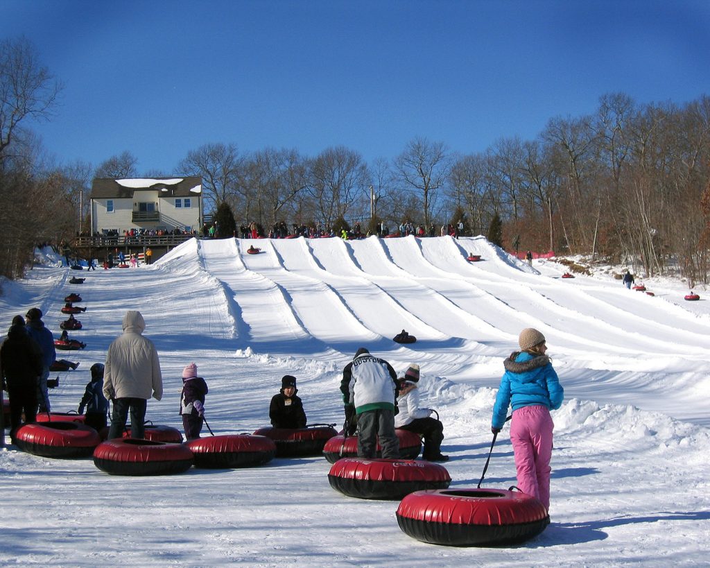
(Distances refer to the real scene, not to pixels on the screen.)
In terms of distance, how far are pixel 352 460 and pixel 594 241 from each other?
192 ft

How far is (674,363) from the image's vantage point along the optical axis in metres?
18.4

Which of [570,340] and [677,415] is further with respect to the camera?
[570,340]

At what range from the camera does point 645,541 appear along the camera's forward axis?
5309mm

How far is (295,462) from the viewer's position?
29.7ft

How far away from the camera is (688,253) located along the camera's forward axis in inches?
1874

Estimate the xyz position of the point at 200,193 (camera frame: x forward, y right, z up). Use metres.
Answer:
(74.56, -13.43, 7.85)

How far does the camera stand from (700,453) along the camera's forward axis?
346 inches

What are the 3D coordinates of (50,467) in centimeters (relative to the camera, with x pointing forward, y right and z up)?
(818, -291, -175)

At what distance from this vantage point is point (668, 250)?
180 ft

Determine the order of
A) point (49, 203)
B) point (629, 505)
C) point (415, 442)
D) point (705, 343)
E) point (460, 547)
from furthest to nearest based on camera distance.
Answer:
point (49, 203) > point (705, 343) > point (415, 442) > point (629, 505) > point (460, 547)

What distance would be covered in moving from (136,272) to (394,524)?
39.3 meters

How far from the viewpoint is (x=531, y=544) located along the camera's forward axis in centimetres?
537

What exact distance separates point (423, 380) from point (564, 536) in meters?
9.53

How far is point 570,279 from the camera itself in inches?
1772

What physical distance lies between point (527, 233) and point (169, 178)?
32.6 metres

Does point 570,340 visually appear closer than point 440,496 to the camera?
No

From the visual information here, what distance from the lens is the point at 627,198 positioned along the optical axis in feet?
193

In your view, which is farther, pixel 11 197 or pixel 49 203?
pixel 49 203

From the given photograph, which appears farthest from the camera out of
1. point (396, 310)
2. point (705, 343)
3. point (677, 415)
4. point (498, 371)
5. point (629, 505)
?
point (396, 310)

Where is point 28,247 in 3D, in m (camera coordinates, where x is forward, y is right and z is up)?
(39.38, -15.03, 1.66)

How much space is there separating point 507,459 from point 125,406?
386 centimetres

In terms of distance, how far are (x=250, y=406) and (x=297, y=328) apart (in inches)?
581
